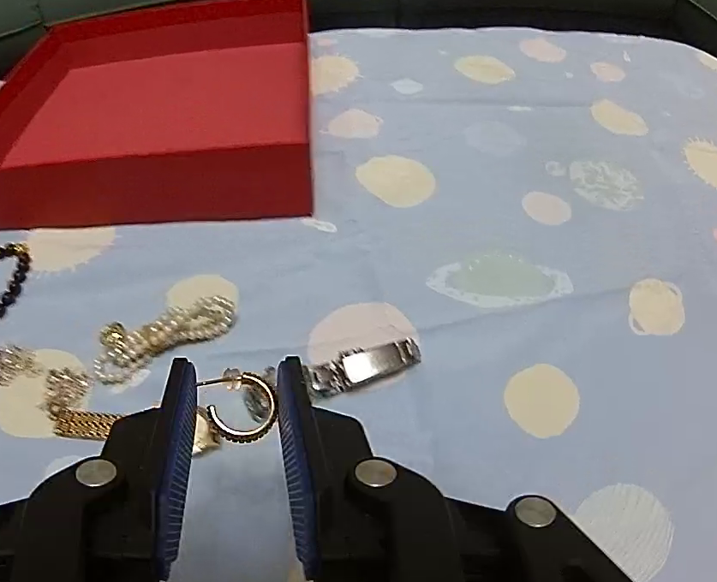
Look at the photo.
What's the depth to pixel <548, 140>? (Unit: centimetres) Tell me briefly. Estimated at 33.3 cm.
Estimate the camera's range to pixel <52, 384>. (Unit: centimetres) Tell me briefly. It's about 20.9 cm away.
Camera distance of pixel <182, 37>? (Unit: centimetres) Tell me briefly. Close to 41.3 cm.
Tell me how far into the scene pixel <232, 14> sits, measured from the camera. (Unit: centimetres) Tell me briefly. Around 40.5 cm.
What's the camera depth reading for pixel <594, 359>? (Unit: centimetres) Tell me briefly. I'd estimate 22.5 cm.
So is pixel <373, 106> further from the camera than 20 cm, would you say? yep
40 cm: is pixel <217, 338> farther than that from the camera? nope
